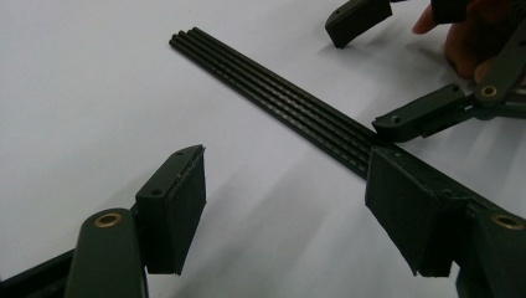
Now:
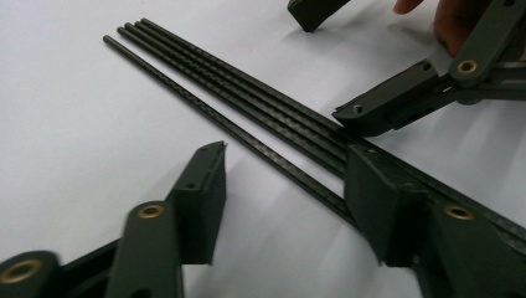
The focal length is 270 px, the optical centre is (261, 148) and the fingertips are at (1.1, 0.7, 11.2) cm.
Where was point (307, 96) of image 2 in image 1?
[342, 105]
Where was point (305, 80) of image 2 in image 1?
[339, 91]
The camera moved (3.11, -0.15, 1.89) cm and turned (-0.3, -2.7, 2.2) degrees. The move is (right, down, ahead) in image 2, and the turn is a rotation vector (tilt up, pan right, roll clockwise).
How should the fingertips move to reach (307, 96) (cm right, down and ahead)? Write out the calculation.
In image 1: (342, 105)
Lens distortion: small
With the camera's turn undone = (342, 105) rotated by (0.3, 2.7, -2.2) degrees = (354, 100)
Shift in x = 354 − 307 = 47 px
Pixels from centre = 354 − 261 = 93 px
Depth = (focal length × move right − pixels from centre × move ahead) ÷ shift = (270 × 3.11 − 93 × 1.89) ÷ 47 = (839.7 − 175.77) ÷ 47 = 663.93 ÷ 47 = 14.1 cm
Right of the camera = (x − centre x) × depth ÷ focal length = (307 − 261) × 14.1 ÷ 270 = 2.4 cm
Down from the camera = (y − centre y) × depth ÷ focal length = (96 − 148) × 14.1 ÷ 270 = -2.7 cm
From the fingertips = (right, down, depth) − fingertips = (2.4, -2.7, 14.1) − (1.1, 0.7, 11.2) = (1.3, -3.4, 2.9) cm
Between the fingers? no
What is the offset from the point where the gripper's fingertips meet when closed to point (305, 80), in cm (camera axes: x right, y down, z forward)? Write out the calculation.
In image 1: (339, 91)
Lens distortion: small
With the camera's turn undone = (339, 91) rotated by (0.3, 2.7, -2.2) degrees = (351, 85)
Shift in x = 351 − 305 = 46 px
Pixels from centre = 351 − 261 = 90 px
Depth = (focal length × move right − pixels from centre × move ahead) ÷ shift = (270 × 3.11 − 90 × 1.89) ÷ 46 = (839.7 − 170.1) ÷ 46 = 669.6 ÷ 46 = 14.6 cm
Right of the camera = (x − centre x) × depth ÷ focal length = (305 − 261) × 14.6 ÷ 270 = 2.4 cm
Down from the camera = (y − centre y) × depth ÷ focal length = (80 − 148) × 14.6 ÷ 270 = -3.7 cm
From the fingertips = (right, down, depth) − fingertips = (2.4, -3.7, 14.6) − (1.1, 0.7, 11.2) = (1.3, -4.4, 3.4) cm
Between the fingers? no
